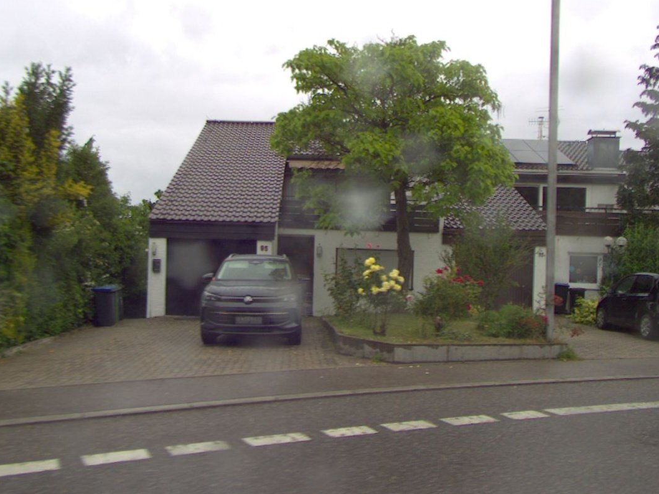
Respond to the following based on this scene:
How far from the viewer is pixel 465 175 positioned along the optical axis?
13.5 meters

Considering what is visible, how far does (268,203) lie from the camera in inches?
682

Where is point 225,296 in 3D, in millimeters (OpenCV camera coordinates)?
(-1812, 817, 10446)

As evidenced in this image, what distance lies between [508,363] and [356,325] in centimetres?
242

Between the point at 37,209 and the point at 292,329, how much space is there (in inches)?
207

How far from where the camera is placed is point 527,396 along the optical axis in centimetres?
718

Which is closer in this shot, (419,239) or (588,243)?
(419,239)

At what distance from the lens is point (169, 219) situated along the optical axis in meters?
16.3

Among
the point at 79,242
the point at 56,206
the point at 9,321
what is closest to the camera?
the point at 9,321

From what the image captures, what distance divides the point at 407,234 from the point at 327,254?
2610 mm

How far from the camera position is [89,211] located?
1466 centimetres

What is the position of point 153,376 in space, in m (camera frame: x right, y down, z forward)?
(-2.11, 1.49, 7.11)

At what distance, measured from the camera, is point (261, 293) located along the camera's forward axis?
10.5 metres

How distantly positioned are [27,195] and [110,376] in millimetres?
4912

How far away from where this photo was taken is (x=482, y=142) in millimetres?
13220

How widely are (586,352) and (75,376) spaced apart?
8.38 m

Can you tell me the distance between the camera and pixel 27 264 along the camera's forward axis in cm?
1088

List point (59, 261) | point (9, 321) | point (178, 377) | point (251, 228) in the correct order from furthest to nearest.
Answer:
point (251, 228)
point (59, 261)
point (9, 321)
point (178, 377)

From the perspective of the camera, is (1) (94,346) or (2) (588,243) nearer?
(1) (94,346)

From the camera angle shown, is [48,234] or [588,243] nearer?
[48,234]

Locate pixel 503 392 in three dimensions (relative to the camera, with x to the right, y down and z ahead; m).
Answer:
(2.02, 1.64, 7.30)

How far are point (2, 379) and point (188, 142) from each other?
16.5 metres

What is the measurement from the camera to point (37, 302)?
11.6m
